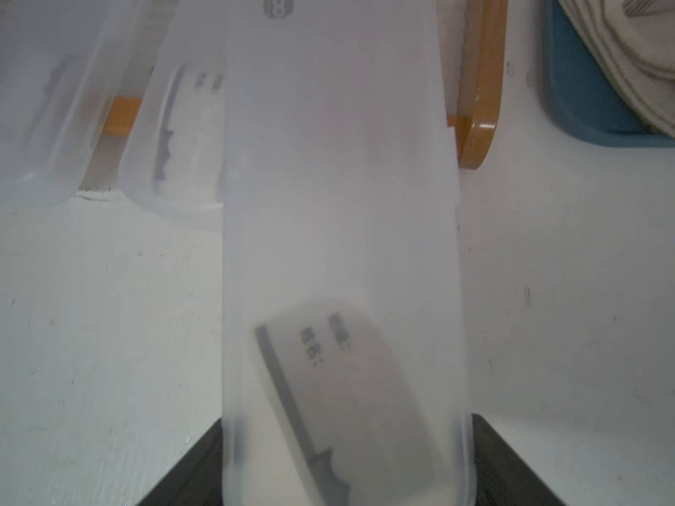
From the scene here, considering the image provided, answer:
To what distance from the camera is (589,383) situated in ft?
0.469

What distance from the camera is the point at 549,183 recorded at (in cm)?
16.2

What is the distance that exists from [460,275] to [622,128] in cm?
11.3

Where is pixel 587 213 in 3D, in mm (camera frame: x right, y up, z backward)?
(130, 19, -157)

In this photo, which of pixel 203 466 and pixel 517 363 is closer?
pixel 203 466

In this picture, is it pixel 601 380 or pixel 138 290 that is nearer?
pixel 601 380

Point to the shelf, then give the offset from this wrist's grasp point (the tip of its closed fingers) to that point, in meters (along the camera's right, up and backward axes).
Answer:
(480, 131), offset (0.068, 0.107, -0.047)

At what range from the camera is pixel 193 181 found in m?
0.135

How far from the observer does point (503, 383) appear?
14.6 centimetres

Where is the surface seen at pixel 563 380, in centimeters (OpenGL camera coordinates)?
(11.0, -5.8, -14.4)

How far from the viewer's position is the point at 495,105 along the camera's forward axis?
0.458 feet

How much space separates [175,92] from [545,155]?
7.93 inches

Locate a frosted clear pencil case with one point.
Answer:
(339, 219)

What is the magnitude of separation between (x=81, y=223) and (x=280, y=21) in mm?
176

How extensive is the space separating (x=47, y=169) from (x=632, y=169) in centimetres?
31.3

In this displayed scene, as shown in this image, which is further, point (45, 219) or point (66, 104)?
point (45, 219)

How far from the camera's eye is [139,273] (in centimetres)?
17.1

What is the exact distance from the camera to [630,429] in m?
0.138

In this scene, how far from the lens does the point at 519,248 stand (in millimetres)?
157
